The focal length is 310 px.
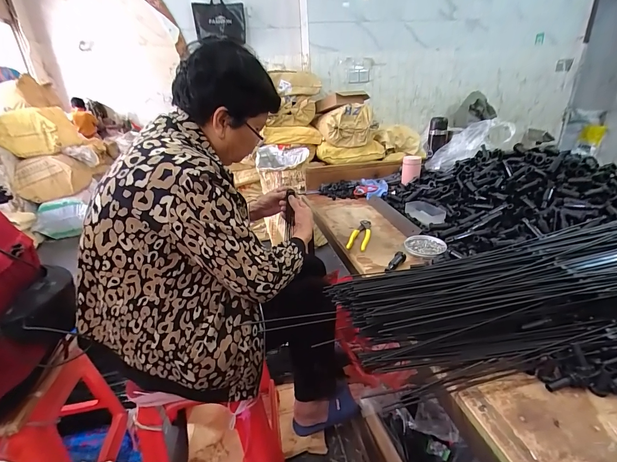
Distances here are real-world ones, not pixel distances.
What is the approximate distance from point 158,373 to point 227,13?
221.4 centimetres

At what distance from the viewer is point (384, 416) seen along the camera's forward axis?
3.067 feet

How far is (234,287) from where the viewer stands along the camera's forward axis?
0.655 m

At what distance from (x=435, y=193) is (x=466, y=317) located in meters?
0.412

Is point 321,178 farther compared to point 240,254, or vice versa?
point 321,178

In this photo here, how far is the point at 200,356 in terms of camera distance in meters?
0.669

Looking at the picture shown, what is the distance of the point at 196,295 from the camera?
0.686 meters

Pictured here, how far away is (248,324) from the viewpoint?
721mm

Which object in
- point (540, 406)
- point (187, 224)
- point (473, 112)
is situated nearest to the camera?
point (540, 406)

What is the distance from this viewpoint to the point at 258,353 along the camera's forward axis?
0.741m

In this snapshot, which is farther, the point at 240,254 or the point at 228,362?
the point at 228,362

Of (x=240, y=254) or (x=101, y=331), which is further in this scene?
(x=101, y=331)

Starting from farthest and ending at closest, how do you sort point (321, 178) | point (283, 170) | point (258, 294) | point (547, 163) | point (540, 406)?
point (283, 170), point (321, 178), point (547, 163), point (258, 294), point (540, 406)

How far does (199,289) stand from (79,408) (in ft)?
2.566

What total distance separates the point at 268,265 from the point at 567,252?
529 mm

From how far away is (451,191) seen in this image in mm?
870

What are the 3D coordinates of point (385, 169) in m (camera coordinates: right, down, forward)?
(0.295, -0.235, 1.204)

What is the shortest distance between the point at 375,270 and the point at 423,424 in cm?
53.9

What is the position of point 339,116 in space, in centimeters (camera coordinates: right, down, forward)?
(19.8, -73.7, 202.6)

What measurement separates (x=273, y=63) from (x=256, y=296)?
2484mm

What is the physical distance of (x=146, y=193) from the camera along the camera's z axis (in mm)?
586

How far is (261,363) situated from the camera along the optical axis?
75.7 cm

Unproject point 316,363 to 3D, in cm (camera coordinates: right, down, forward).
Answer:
(3.2, 52.7, 125.2)
